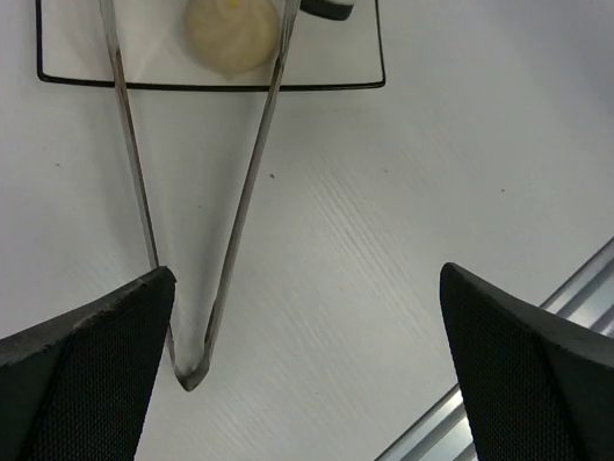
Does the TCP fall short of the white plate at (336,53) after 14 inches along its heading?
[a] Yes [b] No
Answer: [b]
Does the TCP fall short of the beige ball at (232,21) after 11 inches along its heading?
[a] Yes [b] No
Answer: [b]
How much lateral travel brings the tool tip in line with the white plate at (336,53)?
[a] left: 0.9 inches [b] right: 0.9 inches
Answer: [b]
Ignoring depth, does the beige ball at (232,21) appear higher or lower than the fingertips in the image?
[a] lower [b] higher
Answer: [b]
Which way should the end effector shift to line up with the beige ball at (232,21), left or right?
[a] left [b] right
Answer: [a]
